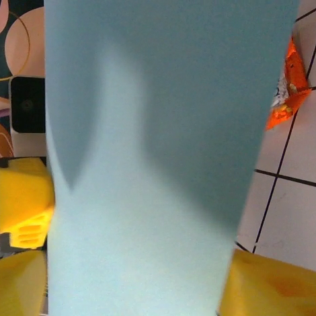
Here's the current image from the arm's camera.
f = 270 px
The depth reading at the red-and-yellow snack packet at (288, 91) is 29.6 centimetres.
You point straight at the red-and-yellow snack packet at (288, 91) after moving 18.6 centimetres right and 1.4 centimetres up.
